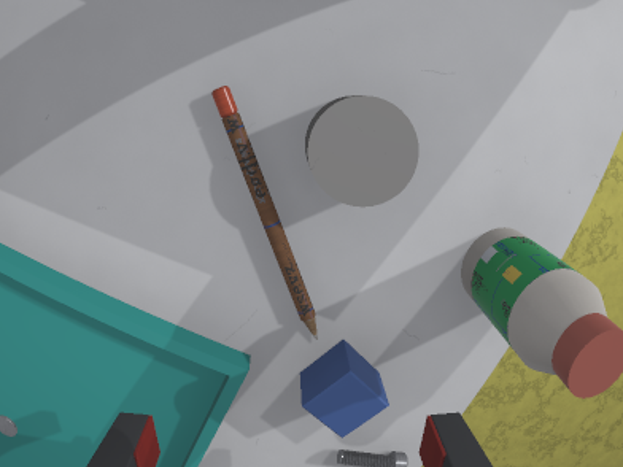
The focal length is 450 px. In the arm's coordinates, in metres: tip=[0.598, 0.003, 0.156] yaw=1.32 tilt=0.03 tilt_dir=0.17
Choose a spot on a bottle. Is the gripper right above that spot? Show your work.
Bottle: at (545, 312)
Going straight down, the gripper lands at: (287, 283)
Error right in the picture ≈ 0.097 m
Error up in the picture ≈ 0.019 m, after correcting for the viewing angle (in raw pixels, the point is below the landing spot)
Picture right, in the arm's axes = (cos(yaw), sin(yaw)) = (cos(1.32), sin(1.32)) = (0.248, 0.969)
Picture up, in the arm's axes = (-sin(yaw), cos(yaw)) = (-0.969, 0.248)
Move = error right · picture right + error up · picture up = 0.097 · (0.248, 0.969) + 0.019 · (-0.969, 0.248) = (0.006, 0.099) m
Goal = tip + move = (0.598, 0.003) + (0.006, 0.099) = (0.604, 0.102) m
Distance to move = √(0.006² + 0.099²) = 0.099 m
Lined up (within 0.02 m)? 0.099 ≥ 0.02, so no
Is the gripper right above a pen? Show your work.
Pen: at (264, 205)
Going straight down, the gripper lands at: (287, 283)
Error right in the picture ≈ -0.011 m
Error up in the picture ≈ 0.042 m
Picture right, in the arm's axes = (cos(yaw), sin(yaw)) = (cos(1.32), sin(1.32)) = (0.248, 0.969)
Picture up, in the arm's axes = (-sin(yaw), cos(yaw)) = (-0.969, 0.248)
Move = error right · picture right + error up · picture up = -0.011 · (0.248, 0.969) + 0.042 · (-0.969, 0.248) = (-0.043, 0.000) m
Goal = tip + move = (0.598, 0.003) + (-0.043, 0.000) = (0.555, 0.003) m
Distance to move = √((-0.043)² + 0.000²) = 0.043 m
Lined up (within 0.02 m)? 0.043 ≥ 0.02, so no
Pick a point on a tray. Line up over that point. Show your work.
Tray: at (15, 364)
Going straight down, the gripper lands at: (287, 283)
Error right in the picture ≈ -0.172 m
Error up in the picture ≈ -0.058 m
Picture right, in the arm's axes = (cos(yaw), sin(yaw)) = (cos(1.32), sin(1.32)) = (0.248, 0.969)
Picture up, in the arm's axes = (-sin(yaw), cos(yaw)) = (-0.969, 0.248)
Move = error right · picture right + error up · picture up = -0.172 · (0.248, 0.969) + (-0.058) · (-0.969, 0.248) = (0.014, -0.181) m
Goal = tip + move = (0.598, 0.003) + (0.014, -0.181) = (0.612, -0.178) m
Distance to move = √(0.014² + (-0.181)²) = 0.182 m
Lined up before moving (within 0.02 m)? 0.182 ≥ 0.02, so no
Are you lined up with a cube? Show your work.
Cube: at (342, 389)
Going straight down, the gripper lands at: (287, 283)
Error right in the picture ≈ 0.026 m
Error up in the picture ≈ -0.043 m
Picture right, in the arm's axes = (cos(yaw), sin(yaw)) = (cos(1.32), sin(1.32)) = (0.248, 0.969)
Picture up, in the arm's axes = (-sin(yaw), cos(yaw)) = (-0.969, 0.248)
Move = error right · picture right + error up · picture up = 0.026 · (0.248, 0.969) + (-0.043) · (-0.969, 0.248) = (0.048, 0.015) m
Goal = tip + move = (0.598, 0.003) + (0.048, 0.015) = (0.646, 0.018) m
Distance to move = √(0.048² + 0.015²) = 0.050 m
Lined up (within 0.02 m)? 0.050 ≥ 0.02, so no
